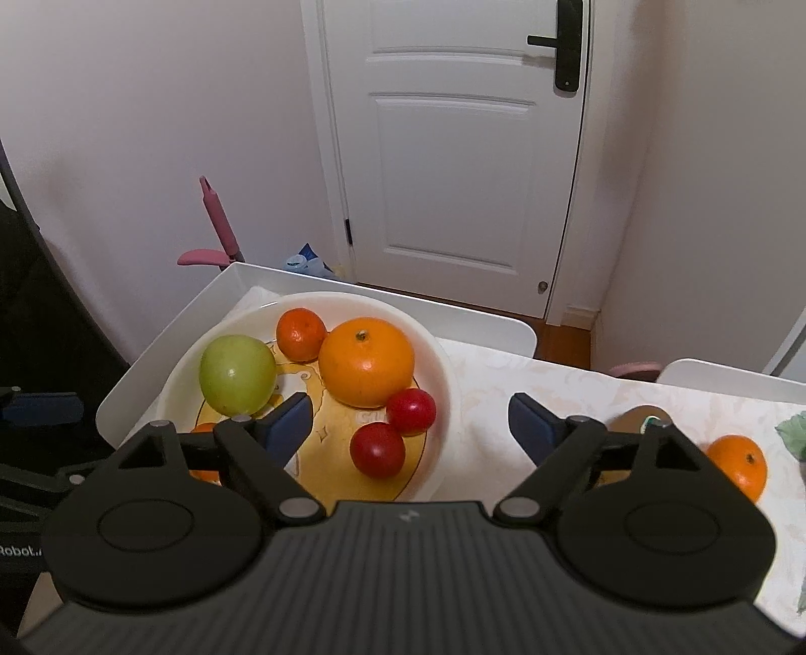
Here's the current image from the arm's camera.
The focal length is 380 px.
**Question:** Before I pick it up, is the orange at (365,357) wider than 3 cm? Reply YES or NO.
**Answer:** YES

